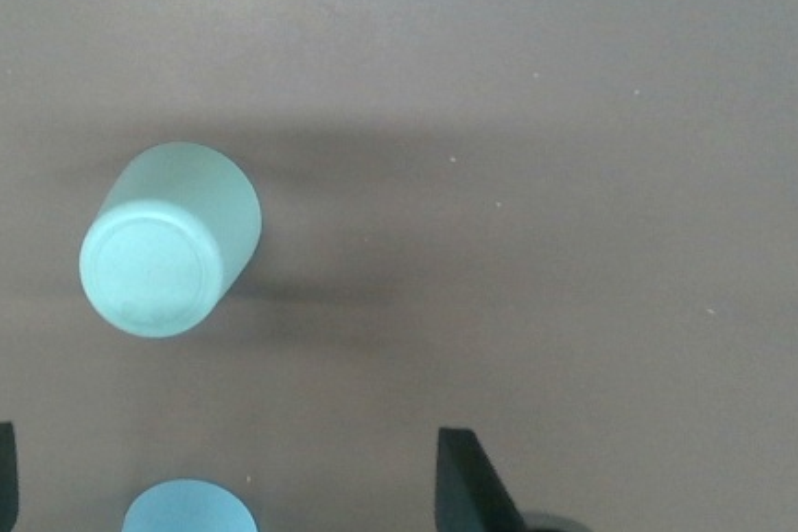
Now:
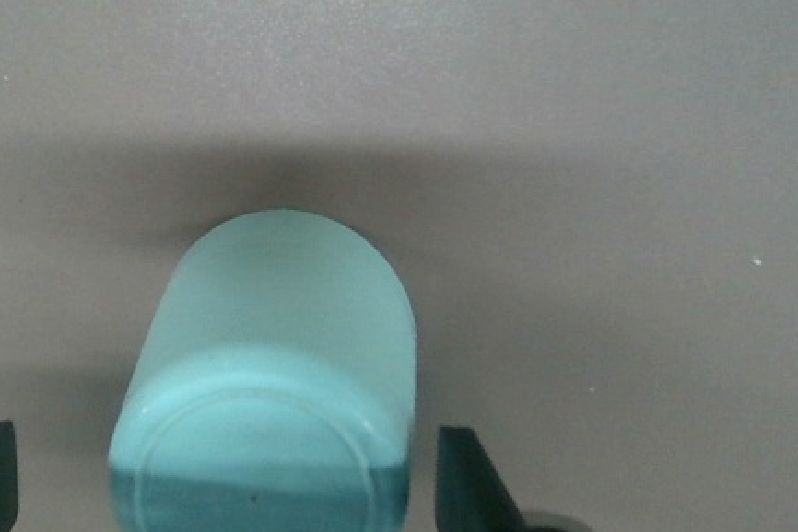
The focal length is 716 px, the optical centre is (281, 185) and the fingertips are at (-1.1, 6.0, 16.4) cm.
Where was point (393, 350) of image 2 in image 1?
[238, 219]
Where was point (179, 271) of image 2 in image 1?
[119, 180]
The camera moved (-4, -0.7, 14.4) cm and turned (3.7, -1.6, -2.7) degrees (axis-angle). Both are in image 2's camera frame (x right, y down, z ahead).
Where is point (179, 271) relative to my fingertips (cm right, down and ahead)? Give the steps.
In image 1: (119, 180)
Lens distortion: small
With the camera's turn undone = (119, 180) rotated by (-3.7, 1.6, 2.7) degrees = (139, 219)
Shift in y = 219 − 271 = -52 px
Pixels from centre = 219 − 185 = 34 px
Depth = (focal length × move down − pixels from centre × move ahead) / shift = (716 × (-0.7) − 34 × 14.4) / (-52) = (-501.2 − 489.6) / (-52) = -990.8 / (-52) = 19.1 cm
Right of the camera = (x − centre x) × depth / focal length = (179 − 281) × 19.1 / 716 = -2.7 cm
Down from the camera = (y − centre y) × depth / focal length = (271 − 185) × 19.1 / 716 = 2.3 cm
Offset = (right, down, depth) − fingertips = (-2.7, 2.3, 19.1) − (-1.1, 6.0, 16.4) = (-1.6, -3.7, 2.7) cm
Between the fingers? no
